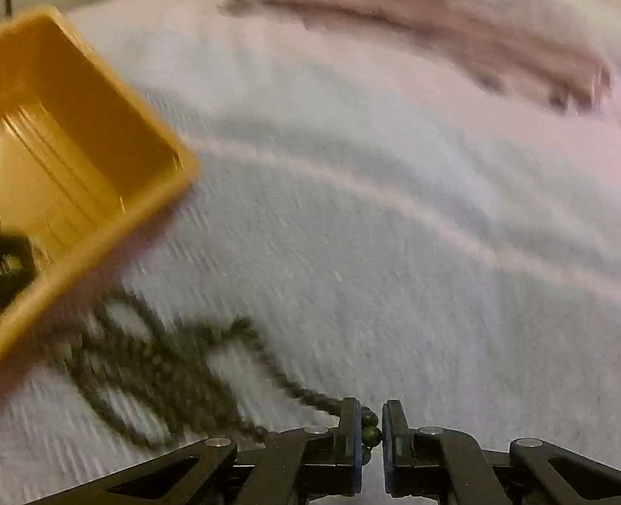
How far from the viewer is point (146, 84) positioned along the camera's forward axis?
473mm

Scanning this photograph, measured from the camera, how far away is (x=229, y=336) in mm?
238

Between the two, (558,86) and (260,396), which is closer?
(260,396)

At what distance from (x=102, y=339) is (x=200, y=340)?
0.058 m

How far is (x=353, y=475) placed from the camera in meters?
0.083

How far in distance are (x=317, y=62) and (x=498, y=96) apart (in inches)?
11.55

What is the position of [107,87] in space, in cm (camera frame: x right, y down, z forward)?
(-15.6, -12.7, 30.1)

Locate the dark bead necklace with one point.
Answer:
(173, 368)

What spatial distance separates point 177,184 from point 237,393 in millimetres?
152

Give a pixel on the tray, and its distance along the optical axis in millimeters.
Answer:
(71, 86), 306 millimeters

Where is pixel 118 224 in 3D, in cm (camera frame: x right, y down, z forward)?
(-11.8, -1.9, 25.7)

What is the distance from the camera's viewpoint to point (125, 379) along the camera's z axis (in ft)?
0.700

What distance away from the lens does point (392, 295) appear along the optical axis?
26.5 centimetres

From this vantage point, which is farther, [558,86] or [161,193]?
[558,86]

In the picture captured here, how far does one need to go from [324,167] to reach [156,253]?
150mm

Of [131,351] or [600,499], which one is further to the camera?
[131,351]

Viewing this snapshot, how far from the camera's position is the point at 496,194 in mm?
400

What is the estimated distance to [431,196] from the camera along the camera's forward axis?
1.162 feet

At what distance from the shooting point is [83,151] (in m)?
0.326
